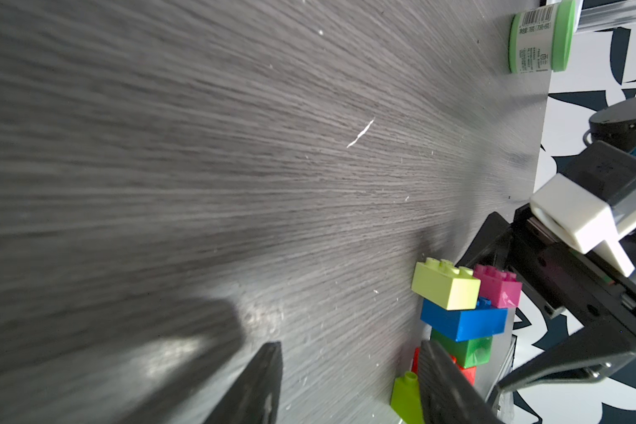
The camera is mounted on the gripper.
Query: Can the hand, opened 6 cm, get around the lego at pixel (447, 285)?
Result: Yes
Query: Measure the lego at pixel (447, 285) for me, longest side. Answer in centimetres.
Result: ~4.3 cm
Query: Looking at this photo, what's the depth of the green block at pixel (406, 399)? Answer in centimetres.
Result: ~19.5 cm
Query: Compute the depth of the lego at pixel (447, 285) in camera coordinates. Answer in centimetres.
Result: ~17.7 cm
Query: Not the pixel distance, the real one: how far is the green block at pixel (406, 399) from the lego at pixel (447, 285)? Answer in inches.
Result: ~3.4 in
